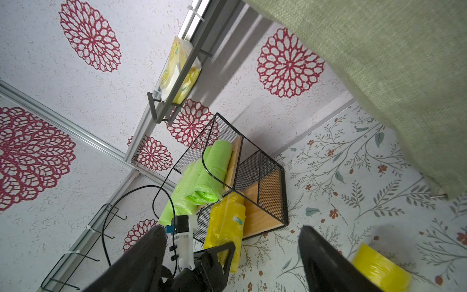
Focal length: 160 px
Viewed through the wrist-mounted camera, the yellow roll seen at (388, 276) is displaced vertically from the gripper's boresight by 0.118 m down.
To bring the tool in line with the yellow roll seen at (388, 276), nudge it right.
Moving straight along its axis, the tool tip reaches the level of the yellow roll seen at (388, 276) after 0.040 m.
